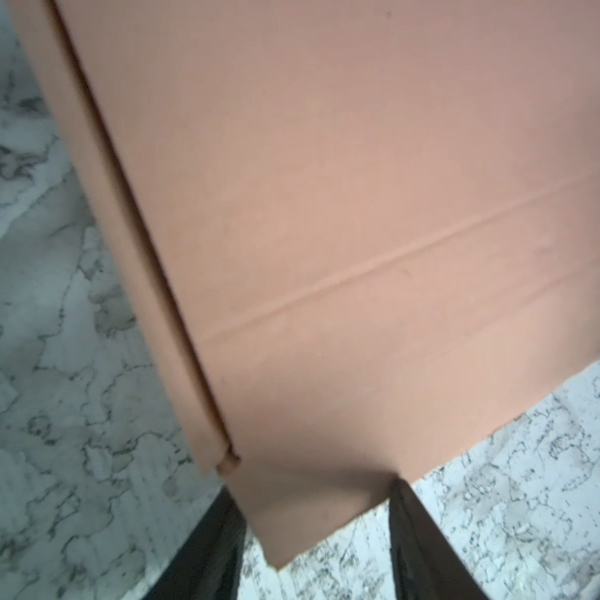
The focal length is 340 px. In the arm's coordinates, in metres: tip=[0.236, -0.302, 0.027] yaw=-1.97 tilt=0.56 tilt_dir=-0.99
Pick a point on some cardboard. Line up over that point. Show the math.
Cardboard: at (392, 173)
Going straight down, the gripper lands at: (311, 495)
Offset right in the picture ≈ 0.009 m
Offset up in the picture ≈ 0.077 m
Picture right, in the arm's axes = (cos(yaw), sin(yaw)) = (cos(-1.97), sin(-1.97)) = (-0.389, -0.921)
Picture up, in the arm's axes = (-sin(yaw), cos(yaw)) = (0.921, -0.389)
Move = offset right · picture right + offset up · picture up = 0.009 · (-0.389, -0.921) + 0.077 · (0.921, -0.389) = (0.067, -0.038) m
Goal = tip + move = (0.236, -0.302) + (0.067, -0.038) = (0.303, -0.340) m
Length of the move = √(0.067² + (-0.038)²) = 0.077 m
Lined up before moving (within 0.02 m)? 0.077 ≥ 0.02, so no
